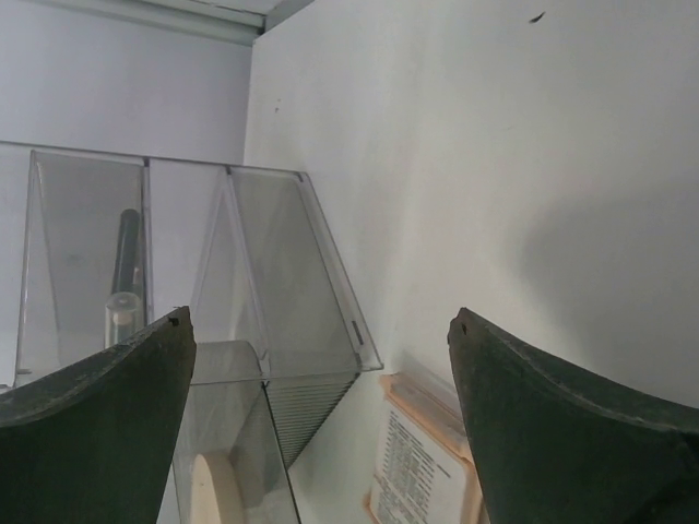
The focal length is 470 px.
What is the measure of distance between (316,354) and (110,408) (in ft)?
0.53

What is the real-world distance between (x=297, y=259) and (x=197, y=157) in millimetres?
328

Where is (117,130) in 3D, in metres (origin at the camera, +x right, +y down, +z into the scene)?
(-0.256, -0.145, 0.503)

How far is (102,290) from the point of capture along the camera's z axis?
21.5 centimetres

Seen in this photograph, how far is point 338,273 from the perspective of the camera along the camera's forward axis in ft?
0.90

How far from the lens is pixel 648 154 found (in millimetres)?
118

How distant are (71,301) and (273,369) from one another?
9.8cm

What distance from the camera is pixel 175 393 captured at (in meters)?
0.12

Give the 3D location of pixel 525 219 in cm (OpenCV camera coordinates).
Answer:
(5.6, -1.3, 15.2)

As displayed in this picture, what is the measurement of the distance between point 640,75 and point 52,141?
536mm

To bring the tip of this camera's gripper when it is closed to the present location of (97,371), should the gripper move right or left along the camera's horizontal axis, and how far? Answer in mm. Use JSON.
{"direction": "left", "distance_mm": 41}

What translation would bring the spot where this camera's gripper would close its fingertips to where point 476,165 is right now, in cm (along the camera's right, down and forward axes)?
(5.5, -5.2, 2.5)

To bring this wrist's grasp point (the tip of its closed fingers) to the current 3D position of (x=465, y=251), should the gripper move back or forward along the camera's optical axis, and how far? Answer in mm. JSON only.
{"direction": "forward", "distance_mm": 29}

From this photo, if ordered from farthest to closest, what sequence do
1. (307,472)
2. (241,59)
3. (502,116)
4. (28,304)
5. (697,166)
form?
(241,59), (307,472), (28,304), (502,116), (697,166)

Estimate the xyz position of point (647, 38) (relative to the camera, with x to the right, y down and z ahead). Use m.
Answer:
(0.073, -0.055, 0.119)

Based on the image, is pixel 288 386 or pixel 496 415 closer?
pixel 496 415

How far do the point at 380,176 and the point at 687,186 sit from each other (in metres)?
0.14

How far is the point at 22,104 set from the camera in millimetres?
459

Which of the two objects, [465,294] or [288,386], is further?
[288,386]

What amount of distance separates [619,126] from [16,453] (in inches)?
5.71

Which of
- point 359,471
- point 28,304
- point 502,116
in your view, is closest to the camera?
point 502,116

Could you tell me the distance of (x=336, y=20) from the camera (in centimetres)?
29.1

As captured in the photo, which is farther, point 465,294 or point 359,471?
point 359,471

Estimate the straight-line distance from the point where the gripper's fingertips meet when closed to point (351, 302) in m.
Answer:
0.11

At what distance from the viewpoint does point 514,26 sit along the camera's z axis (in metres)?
0.16

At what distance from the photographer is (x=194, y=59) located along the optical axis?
1.697 ft

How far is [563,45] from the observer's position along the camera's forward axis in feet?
0.46
